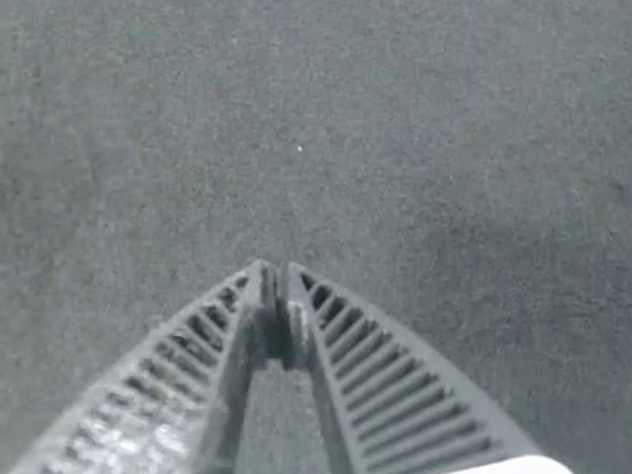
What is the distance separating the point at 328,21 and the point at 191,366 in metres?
0.153

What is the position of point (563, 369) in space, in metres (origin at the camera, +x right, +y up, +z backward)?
(0.065, -0.035, -0.178)

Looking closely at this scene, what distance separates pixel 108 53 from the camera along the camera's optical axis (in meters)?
0.231

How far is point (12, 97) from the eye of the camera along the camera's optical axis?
229mm

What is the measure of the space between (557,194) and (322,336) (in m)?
0.110

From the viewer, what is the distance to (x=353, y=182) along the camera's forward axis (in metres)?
0.203

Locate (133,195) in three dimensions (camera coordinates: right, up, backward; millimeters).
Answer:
(-58, 13, -211)

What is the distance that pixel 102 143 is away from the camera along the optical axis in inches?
8.62

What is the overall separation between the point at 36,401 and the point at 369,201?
110 mm

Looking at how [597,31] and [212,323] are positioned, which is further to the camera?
[597,31]

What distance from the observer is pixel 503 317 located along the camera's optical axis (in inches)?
7.26

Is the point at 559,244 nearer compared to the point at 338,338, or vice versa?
the point at 338,338

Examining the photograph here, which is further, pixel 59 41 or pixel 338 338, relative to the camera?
pixel 59 41

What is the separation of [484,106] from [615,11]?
0.056 metres

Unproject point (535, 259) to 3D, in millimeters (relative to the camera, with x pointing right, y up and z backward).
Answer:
(62, -6, -189)

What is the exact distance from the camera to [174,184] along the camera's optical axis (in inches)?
8.29

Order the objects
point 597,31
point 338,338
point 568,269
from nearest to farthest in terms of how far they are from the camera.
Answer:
1. point 338,338
2. point 568,269
3. point 597,31

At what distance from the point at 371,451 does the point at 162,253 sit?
0.414 feet

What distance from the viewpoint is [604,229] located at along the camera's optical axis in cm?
18.9

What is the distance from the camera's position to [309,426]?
7.14 inches

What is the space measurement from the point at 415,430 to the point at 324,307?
35 millimetres

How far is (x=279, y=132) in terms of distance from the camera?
0.212m

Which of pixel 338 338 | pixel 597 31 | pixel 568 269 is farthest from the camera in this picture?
pixel 597 31
